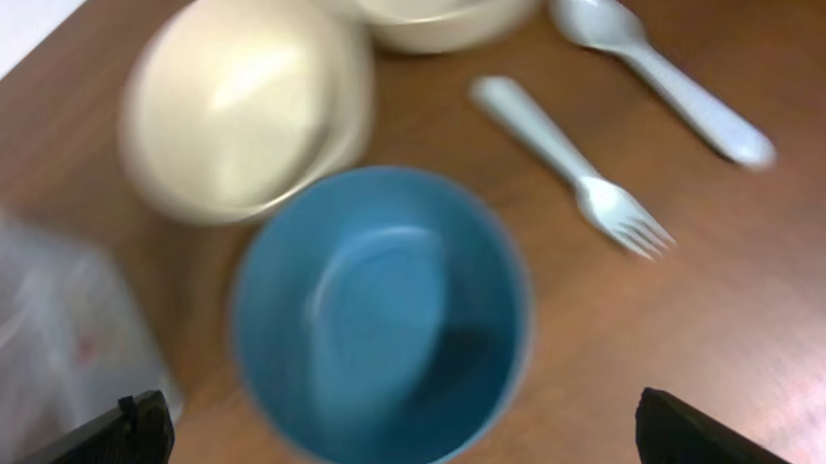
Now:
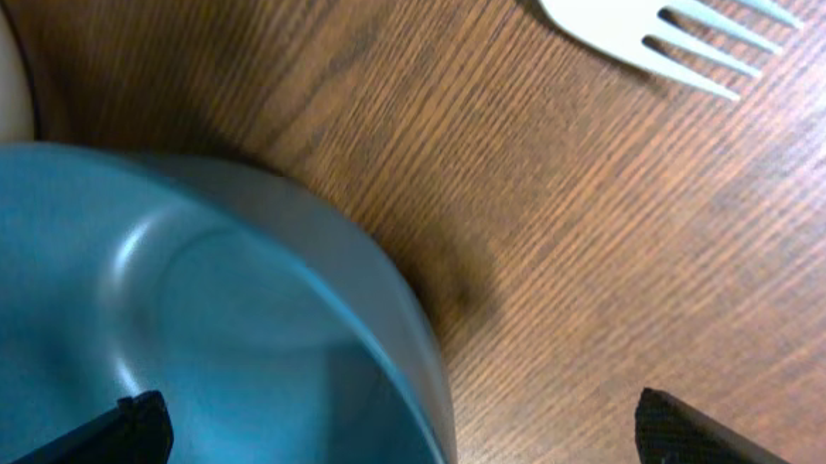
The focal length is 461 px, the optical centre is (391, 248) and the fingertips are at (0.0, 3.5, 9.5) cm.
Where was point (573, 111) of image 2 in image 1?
[589, 253]
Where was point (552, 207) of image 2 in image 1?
[575, 290]
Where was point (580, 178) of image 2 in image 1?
[588, 280]
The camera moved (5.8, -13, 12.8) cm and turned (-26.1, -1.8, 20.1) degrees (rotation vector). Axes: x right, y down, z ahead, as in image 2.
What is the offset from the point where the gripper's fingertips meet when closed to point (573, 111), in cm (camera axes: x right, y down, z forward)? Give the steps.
Same point in image 1: (589, 253)
Lens distortion: small
Without the rotation = (589, 253) rotated by (26.1, 1.8, -20.1) degrees = (584, -57)
Disparity in y = -57 − 111 = -168 px
Pixels from centre = -57 − 248 = -305 px
Depth = (focal length × move down − pixels from centre × move ahead) / disparity = (461 × (-13) − (-305) × 12.8) / (-168) = (-5993 − (-3904)) / (-168) = -2089 / (-168) = 12.4 cm
Right of the camera = (x − centre x) × depth / focal length = (573 − 391) × 12.4 / 461 = 4.9 cm
Down from the camera = (y − centre y) × depth / focal length = (111 − 248) × 12.4 / 461 = -3.7 cm
From the fingertips = (right, down, depth) − fingertips = (4.9, -3.7, 12.4) − (0.0, 3.5, 9.5) = (4.9, -7.2, 2.9) cm
Between the fingers? no
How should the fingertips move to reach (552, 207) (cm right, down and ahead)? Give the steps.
Same point in image 1: (575, 290)
Lens distortion: small
Without the rotation = (575, 290) rotated by (26.1, 1.8, -20.1) degrees = (575, -4)
Disparity in y = -4 − 207 = -211 px
Pixels from centre = -4 − 248 = -252 px
Depth = (focal length × move down − pixels from centre × move ahead) / disparity = (461 × (-13) − (-252) × 12.8) / (-211) = (-5993 − (-3225.6)) / (-211) = -2767.4 / (-211) = 13.1 cm
Right of the camera = (x − centre x) × depth / focal length = (552 − 391) × 13.1 / 461 = 4.6 cm
Down from the camera = (y − centre y) × depth / focal length = (207 − 248) × 13.1 / 461 = -1.2 cm
From the fingertips = (right, down, depth) − fingertips = (4.6, -1.2, 13.1) − (0.0, 3.5, 9.5) = (4.6, -4.7, 3.6) cm
Between the fingers? no
